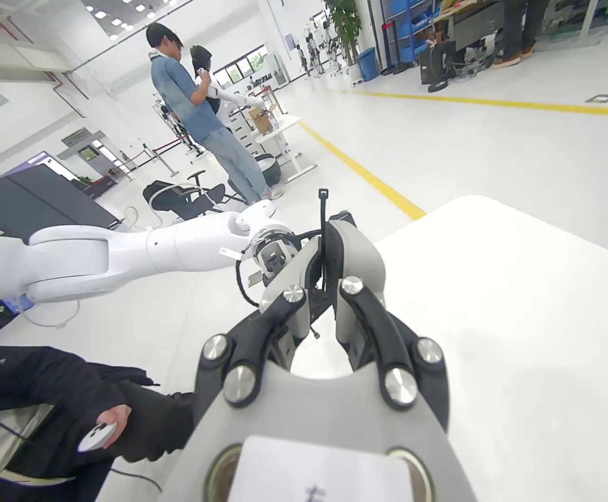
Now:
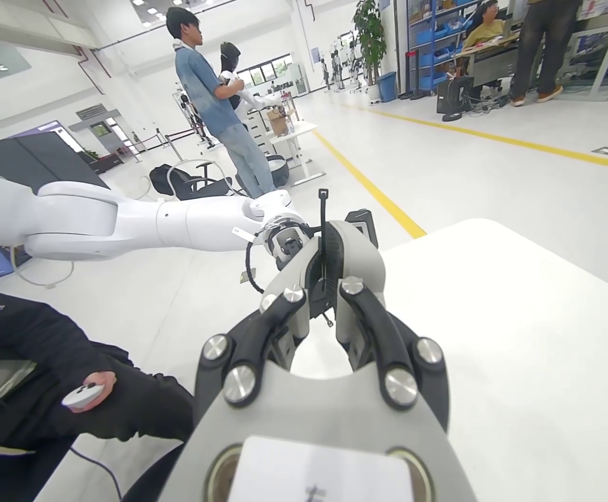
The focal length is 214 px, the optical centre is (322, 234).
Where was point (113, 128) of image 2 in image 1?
[100, 150]
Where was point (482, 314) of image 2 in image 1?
[477, 295]
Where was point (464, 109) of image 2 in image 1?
[449, 76]
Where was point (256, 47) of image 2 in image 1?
[228, 43]
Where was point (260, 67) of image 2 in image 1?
[236, 64]
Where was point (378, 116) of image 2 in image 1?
[363, 96]
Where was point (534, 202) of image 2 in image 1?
[530, 164]
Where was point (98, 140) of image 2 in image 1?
[88, 164]
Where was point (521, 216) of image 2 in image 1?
[518, 180]
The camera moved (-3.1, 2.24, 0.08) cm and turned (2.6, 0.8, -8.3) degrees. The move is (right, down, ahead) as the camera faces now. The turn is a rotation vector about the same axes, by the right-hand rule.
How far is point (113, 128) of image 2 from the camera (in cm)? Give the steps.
In image 1: (100, 150)
Lens distortion: small
Corrected for the turn = (100, 150) rotated by (-2.6, -0.8, 8.3) degrees = (112, 129)
Disparity in x = 112 - 113 = -1 px, too small to triangulate
Estimated depth ≈ 543.0 cm
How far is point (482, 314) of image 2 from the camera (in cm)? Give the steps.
In image 1: (477, 295)
Lens distortion: small
Corrected for the turn = (477, 295) rotated by (-2.6, -0.8, 8.3) degrees = (464, 327)
Disparity in x = 464 - 482 = -18 px
Pixels from centre = 464 - 322 = 142 px
Depth = (focal length · move right - pixels from centre · move ahead) / disparity = (214 · (-3.1) - 142 · 0.08) / (-18) = (-663.4 - 11.36) / (-18) = -674.76 / (-18) = 37.5 cm
